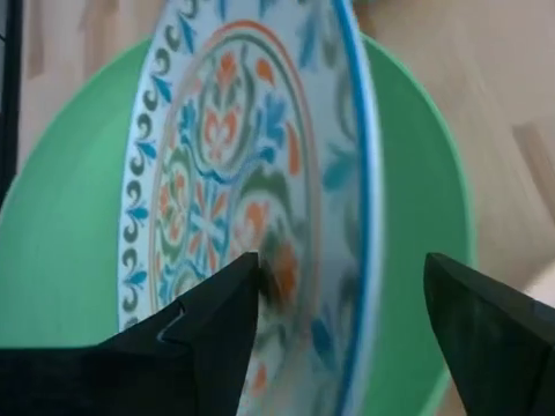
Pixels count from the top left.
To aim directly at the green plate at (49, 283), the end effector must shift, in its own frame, down.
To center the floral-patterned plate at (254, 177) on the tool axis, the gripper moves 1.2 in to the left and 0.9 in up.
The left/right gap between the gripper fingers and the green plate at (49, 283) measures 6.6 in to the left.
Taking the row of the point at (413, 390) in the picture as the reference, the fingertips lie above it.
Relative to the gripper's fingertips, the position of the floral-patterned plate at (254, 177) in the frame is higher.
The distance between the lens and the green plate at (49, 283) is 8.5 in.
